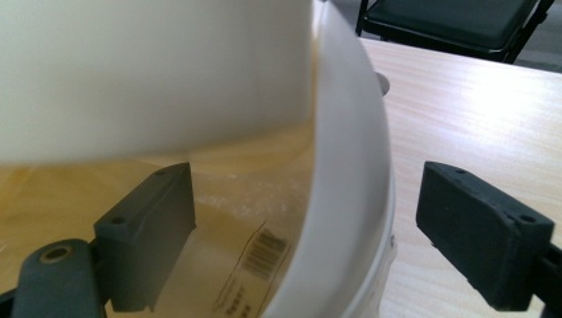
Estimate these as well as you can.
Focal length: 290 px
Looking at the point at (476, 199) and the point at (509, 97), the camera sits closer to the point at (476, 199).
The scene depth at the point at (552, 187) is 217 millimeters.
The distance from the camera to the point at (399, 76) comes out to 309 millimeters.
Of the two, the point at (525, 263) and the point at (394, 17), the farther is the point at (394, 17).
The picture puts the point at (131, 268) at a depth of 64 millimeters.
